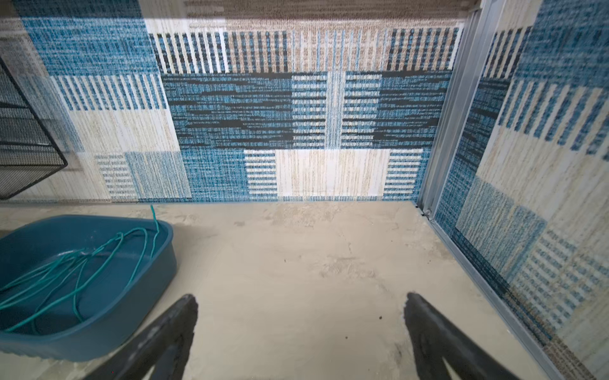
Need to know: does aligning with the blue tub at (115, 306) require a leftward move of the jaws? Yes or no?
Yes

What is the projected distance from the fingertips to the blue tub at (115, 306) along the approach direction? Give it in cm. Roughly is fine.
~8 centimeters

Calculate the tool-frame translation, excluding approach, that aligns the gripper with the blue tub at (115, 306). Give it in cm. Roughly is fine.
19 centimeters left; 11 centimeters down

